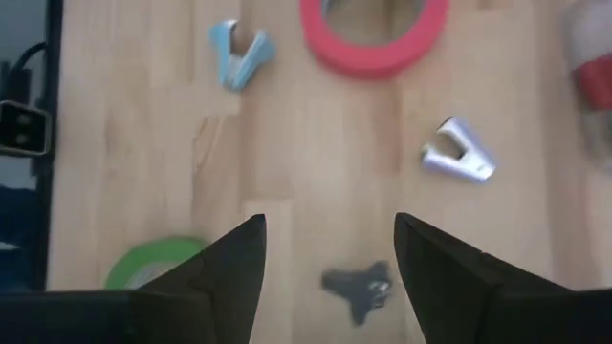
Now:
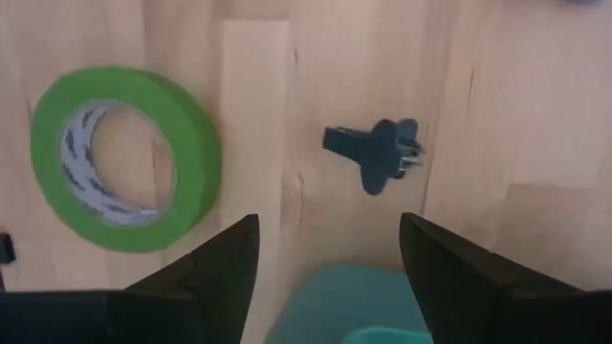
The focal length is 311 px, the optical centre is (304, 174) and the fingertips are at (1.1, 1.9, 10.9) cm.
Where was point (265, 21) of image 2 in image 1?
[276, 200]
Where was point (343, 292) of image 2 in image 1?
out of view
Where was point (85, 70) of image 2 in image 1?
[149, 242]
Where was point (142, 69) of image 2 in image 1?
[189, 236]
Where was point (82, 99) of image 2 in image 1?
[144, 262]
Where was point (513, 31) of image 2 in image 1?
[439, 200]
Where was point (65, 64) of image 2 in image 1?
[133, 237]
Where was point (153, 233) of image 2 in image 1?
out of view
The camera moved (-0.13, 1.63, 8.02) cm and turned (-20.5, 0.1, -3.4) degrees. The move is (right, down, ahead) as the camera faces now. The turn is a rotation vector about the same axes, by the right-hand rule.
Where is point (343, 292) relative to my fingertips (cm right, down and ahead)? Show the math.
In image 1: out of view, so can't triangulate
Depth ~ 18.6 cm
Right of the camera = (x - centre x) * depth / focal length = (343 - 304) * 18.6 / 311 = 2.3 cm
Down from the camera = (y - centre y) * depth / focal length = (292 - 174) * 18.6 / 311 = 7.1 cm
From the fingertips = (right, down, depth) - fingertips = (2.3, 7.1, 18.6) - (1.1, 1.9, 10.9) = (1.2, 5.2, 7.7) cm
Between the fingers? no
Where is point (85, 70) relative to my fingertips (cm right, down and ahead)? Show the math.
In image 1: (149, 242)
Lens distortion: small
Corrected for the turn = (149, 242) rotated by (20.5, -0.1, 3.4) degrees = (149, 120)
Parallax in x = 149 - 85 = 64 px
Pixels from centre = 149 - 304 = -155 px
Depth = (focal length * move right - pixels from centre * move ahead) / parallax = (311 * (-0.13) - (-155) * 8.02) / 64 = (-40.43 - (-1243.1)) / 64 = 1202.67 / 64 = 18.8 cm
Right of the camera ~ -13.4 cm
Down from the camera ~ -6.4 cm
From the fingertips = (right, down, depth) - fingertips = (-13.4, -6.4, 18.8) - (1.1, 1.9, 10.9) = (-14.5, -8.3, 7.9) cm
Between the fingers? no
